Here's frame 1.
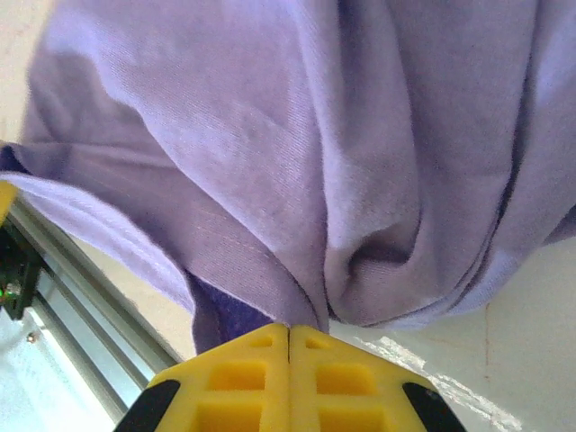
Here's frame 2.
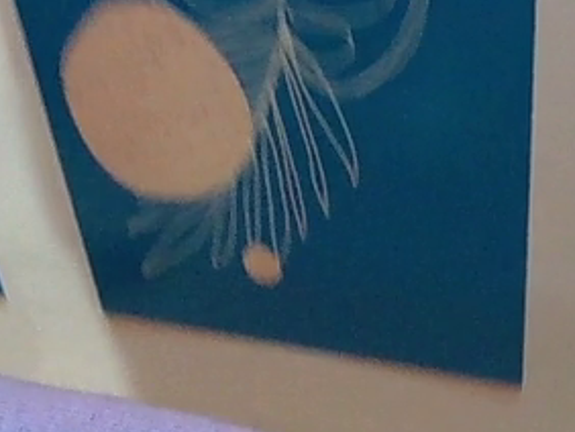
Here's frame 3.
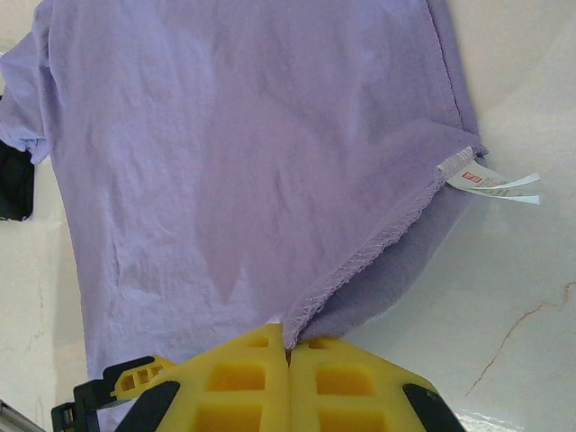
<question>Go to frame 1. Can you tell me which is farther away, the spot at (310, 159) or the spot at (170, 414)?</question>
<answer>the spot at (310, 159)</answer>
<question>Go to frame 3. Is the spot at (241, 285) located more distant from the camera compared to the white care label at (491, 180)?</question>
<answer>yep</answer>
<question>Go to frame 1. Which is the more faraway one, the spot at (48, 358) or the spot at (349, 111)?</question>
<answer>the spot at (48, 358)</answer>
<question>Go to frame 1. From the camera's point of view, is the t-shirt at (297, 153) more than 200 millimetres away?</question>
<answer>nope</answer>
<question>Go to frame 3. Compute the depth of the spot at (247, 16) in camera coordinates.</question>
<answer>approximately 301 millimetres</answer>
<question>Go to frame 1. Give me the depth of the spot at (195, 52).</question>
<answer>approximately 107 millimetres</answer>
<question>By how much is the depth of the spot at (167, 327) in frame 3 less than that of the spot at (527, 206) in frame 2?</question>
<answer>195 millimetres</answer>
